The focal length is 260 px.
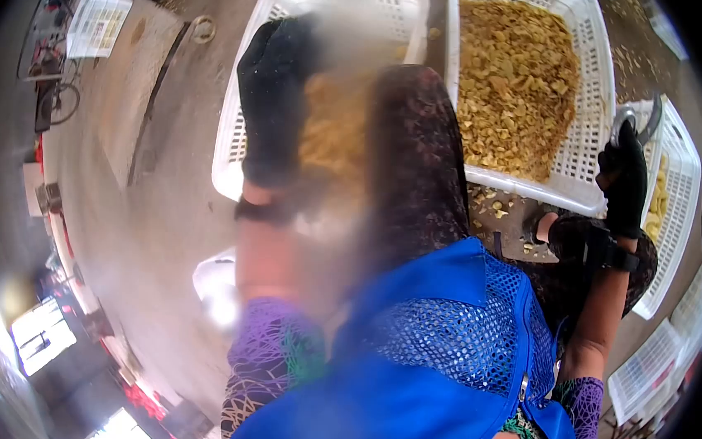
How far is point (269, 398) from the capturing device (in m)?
0.157

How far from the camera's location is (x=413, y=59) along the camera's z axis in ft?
1.160

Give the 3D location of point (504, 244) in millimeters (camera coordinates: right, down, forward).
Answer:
(444, 70, 634)

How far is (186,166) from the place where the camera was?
93.4 cm

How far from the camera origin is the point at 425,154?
0.922 feet

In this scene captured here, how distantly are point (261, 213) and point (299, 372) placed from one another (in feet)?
0.543

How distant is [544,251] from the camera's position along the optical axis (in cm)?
60.3

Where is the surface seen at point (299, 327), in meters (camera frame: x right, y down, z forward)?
(-0.051, 0.110, 0.239)

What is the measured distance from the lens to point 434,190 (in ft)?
0.976

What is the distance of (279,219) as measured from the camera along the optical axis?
0.869ft

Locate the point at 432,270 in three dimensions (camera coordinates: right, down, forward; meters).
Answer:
(0.097, 0.060, 0.285)

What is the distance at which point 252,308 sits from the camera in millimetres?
251

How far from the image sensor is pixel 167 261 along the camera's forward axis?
1.154m
